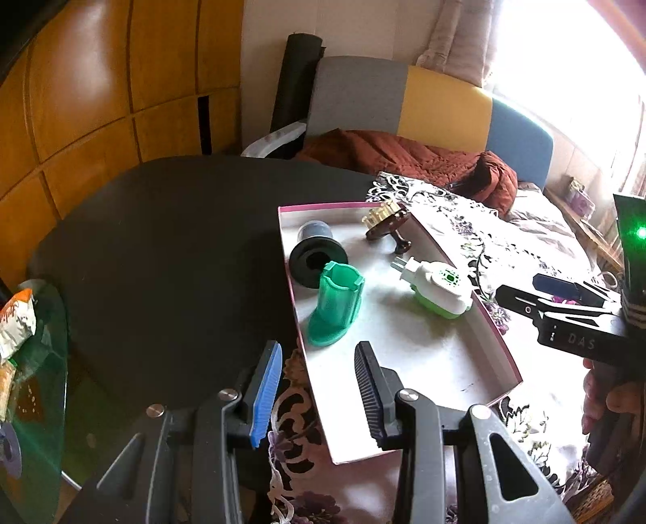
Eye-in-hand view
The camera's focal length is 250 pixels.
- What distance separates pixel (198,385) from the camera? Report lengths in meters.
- 0.179 m.
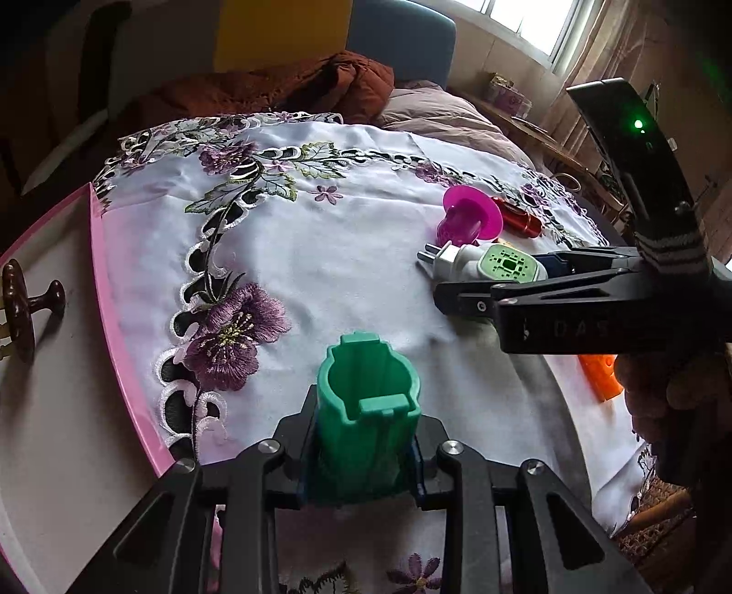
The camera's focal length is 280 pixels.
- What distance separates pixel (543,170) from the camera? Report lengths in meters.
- 0.835 m.
